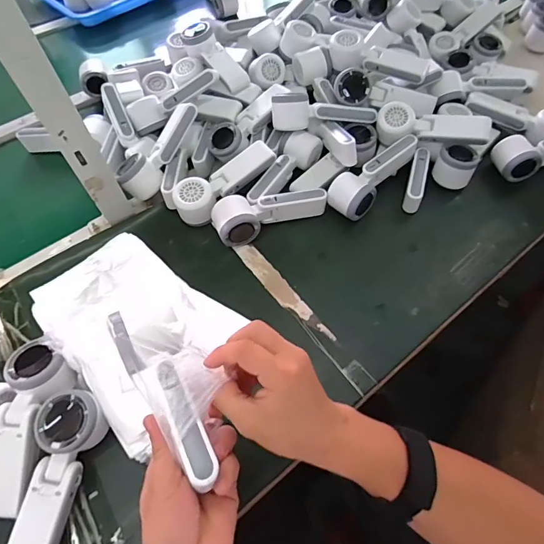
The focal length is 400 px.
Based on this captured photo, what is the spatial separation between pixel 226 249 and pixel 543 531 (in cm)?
44.6

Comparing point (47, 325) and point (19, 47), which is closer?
point (19, 47)

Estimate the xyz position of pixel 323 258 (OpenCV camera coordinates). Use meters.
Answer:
(0.075, -0.022, 0.582)

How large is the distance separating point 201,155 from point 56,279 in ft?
0.903

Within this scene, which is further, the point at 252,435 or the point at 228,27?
the point at 228,27

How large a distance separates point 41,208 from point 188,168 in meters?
0.245

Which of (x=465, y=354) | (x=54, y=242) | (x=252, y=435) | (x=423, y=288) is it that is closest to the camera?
(x=252, y=435)

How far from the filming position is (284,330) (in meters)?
0.524

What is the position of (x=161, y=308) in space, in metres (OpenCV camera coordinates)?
(-0.101, 0.032, 0.384)

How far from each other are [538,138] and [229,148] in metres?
0.497

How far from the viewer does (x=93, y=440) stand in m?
0.459

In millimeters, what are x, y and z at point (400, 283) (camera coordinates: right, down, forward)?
(179, 14, 557)

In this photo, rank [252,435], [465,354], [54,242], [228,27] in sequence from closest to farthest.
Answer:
[252,435] → [54,242] → [228,27] → [465,354]

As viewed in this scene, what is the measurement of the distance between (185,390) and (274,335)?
0.085 metres

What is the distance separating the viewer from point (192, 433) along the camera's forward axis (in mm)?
335

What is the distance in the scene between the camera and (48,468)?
0.435 metres

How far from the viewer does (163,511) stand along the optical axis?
329mm

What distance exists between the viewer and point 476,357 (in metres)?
1.176

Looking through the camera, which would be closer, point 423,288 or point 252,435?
point 252,435

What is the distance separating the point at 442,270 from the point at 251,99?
1.342ft

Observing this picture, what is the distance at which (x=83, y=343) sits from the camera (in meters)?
0.468

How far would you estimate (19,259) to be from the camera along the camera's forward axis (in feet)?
2.041

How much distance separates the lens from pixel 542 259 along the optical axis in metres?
1.125
